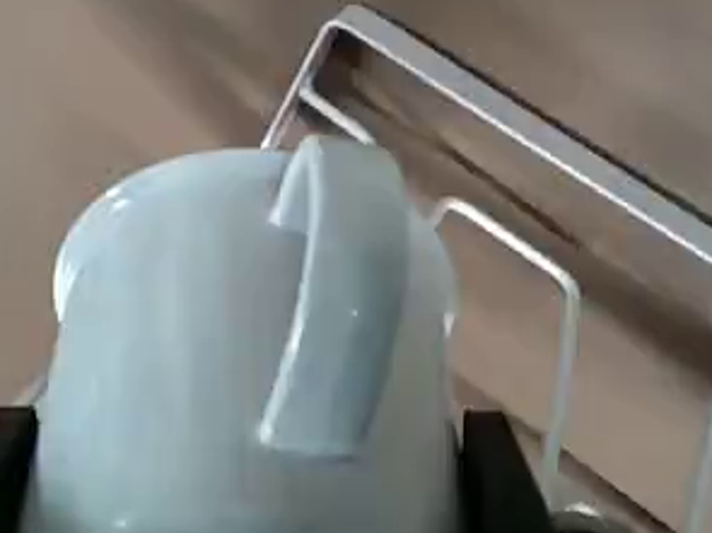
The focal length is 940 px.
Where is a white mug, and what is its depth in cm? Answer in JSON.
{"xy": [242, 524], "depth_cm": 11.0}
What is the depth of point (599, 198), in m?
0.244
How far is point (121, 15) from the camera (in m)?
0.287
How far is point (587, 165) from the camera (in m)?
0.239
